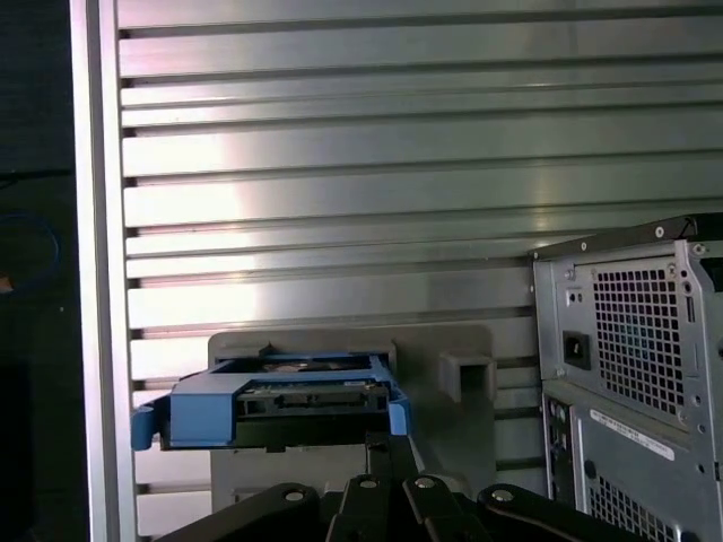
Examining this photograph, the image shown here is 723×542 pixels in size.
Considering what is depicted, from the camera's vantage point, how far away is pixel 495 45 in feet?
1.173

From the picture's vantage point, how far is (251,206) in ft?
1.149

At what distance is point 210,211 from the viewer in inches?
13.76

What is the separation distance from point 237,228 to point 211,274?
1.63 inches

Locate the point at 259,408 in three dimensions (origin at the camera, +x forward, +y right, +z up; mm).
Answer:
(193, -44, -57)

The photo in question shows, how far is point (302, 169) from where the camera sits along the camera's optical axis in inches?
13.86

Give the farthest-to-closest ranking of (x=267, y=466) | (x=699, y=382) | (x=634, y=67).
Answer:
1. (x=634, y=67)
2. (x=267, y=466)
3. (x=699, y=382)

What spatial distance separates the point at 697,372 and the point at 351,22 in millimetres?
333

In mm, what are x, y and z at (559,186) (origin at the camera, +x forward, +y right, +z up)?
(356, 158, 72)

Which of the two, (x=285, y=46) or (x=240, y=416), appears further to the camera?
(x=285, y=46)

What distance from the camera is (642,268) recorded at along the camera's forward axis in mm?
237

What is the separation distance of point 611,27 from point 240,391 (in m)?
0.397

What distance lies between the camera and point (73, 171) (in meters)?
1.170

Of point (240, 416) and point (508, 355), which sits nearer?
point (240, 416)

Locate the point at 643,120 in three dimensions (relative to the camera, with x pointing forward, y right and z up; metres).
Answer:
(0.360, 0.229, 0.127)

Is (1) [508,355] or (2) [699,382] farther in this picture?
(1) [508,355]

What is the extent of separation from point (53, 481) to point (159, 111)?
1203 millimetres

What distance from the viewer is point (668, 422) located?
0.222 metres

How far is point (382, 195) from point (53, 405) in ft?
3.948

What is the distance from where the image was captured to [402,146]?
354mm

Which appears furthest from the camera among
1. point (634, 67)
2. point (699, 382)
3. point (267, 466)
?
point (634, 67)

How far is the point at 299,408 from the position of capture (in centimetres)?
19.3

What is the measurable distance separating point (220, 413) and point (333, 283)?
17.4 centimetres
